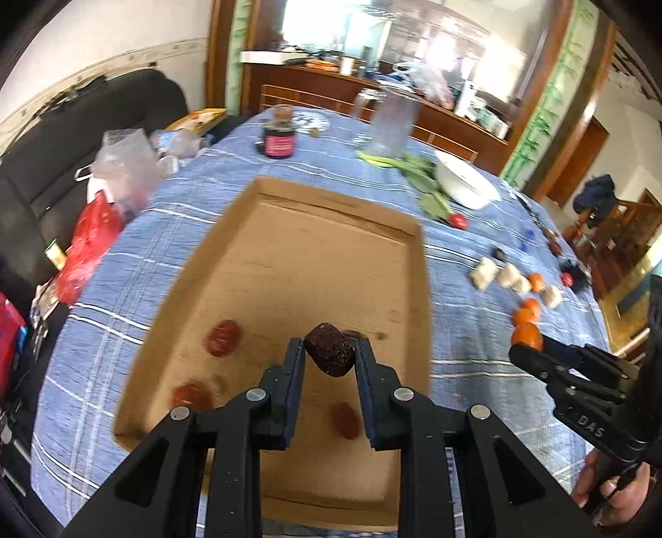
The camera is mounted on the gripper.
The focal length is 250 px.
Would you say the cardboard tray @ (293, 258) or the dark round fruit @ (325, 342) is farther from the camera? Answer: The cardboard tray is farther.
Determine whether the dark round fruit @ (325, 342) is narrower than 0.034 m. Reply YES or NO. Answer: YES
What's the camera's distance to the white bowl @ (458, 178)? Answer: That's 36.5 cm.
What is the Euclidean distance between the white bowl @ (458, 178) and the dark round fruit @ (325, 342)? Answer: About 38.6 cm.
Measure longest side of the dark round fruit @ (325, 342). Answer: It measures roughly 2.7 cm.
